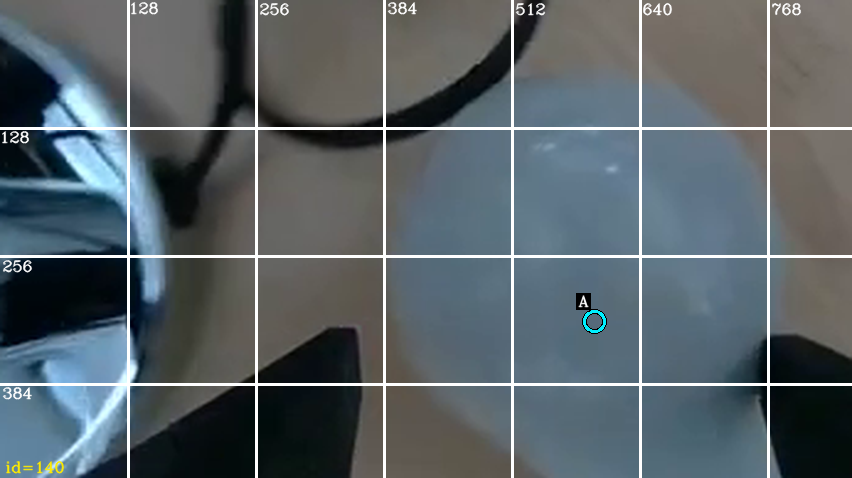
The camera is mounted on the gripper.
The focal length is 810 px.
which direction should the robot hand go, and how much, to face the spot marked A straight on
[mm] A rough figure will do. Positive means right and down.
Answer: +4, -5
